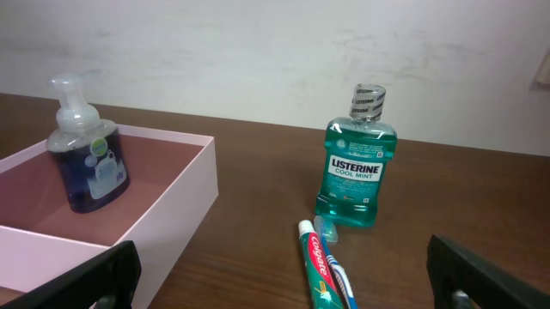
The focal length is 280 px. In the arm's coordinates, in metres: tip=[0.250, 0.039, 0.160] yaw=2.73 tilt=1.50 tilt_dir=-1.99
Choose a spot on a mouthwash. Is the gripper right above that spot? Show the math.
Mouthwash: at (354, 175)
Spot straight below the gripper: below the picture
Gap right in the picture: about 0.097 m
Gap up in the picture: about 0.202 m
Picture right, in the arm's axes = (cos(yaw), sin(yaw)) = (cos(2.73), sin(2.73)) = (-0.916, 0.400)
Picture up, in the arm's axes = (-sin(yaw), cos(yaw)) = (-0.400, -0.916)
Move = gap right * picture right + gap up * picture up = 0.097 * (-0.916, 0.400) + 0.202 * (-0.400, -0.916) = (-0.170, -0.146) m
Target = tip + move = (0.250, 0.039) + (-0.170, -0.146) = (0.080, -0.107) m
Length of the move = sqrt((-0.170)^2 + (-0.146)^2) = 0.224 m
Lined up (within 0.02 m)? 0.224 >= 0.02, so no
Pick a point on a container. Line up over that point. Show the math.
Container: at (176, 210)
Spot straight below the gripper: below the picture
Gap right in the picture: about -0.091 m
Gap up in the picture: about 0.151 m
Picture right, in the arm's axes = (cos(yaw), sin(yaw)) = (cos(2.73), sin(2.73)) = (-0.916, 0.400)
Picture up, in the arm's axes = (-sin(yaw), cos(yaw)) = (-0.400, -0.916)
Move = gap right * picture right + gap up * picture up = -0.091 * (-0.916, 0.400) + 0.151 * (-0.400, -0.916) = (0.023, -0.175) m
Target = tip + move = (0.250, 0.039) + (0.023, -0.175) = (0.273, -0.136) m
Length of the move = sqrt(0.023^2 + (-0.175)^2) = 0.177 m
Already lined up (within 0.02 m)? 0.177 >= 0.02, so no
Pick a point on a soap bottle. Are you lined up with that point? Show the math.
Soap bottle: at (88, 163)
Spot straight below the gripper: below the picture
Gap right in the picture: about -0.217 m
Gap up in the picture: about 0.218 m
Picture right, in the arm's axes = (cos(yaw), sin(yaw)) = (cos(2.73), sin(2.73)) = (-0.916, 0.400)
Picture up, in the arm's axes = (-sin(yaw), cos(yaw)) = (-0.400, -0.916)
Move = gap right * picture right + gap up * picture up = -0.217 * (-0.916, 0.400) + 0.218 * (-0.400, -0.916) = (0.112, -0.286) m
Target = tip + move = (0.250, 0.039) + (0.112, -0.286) = (0.362, -0.247) m
Length of the move = sqrt(0.112^2 + (-0.286)^2) = 0.307 m
Lined up (within 0.02 m)? 0.307 >= 0.02, so no
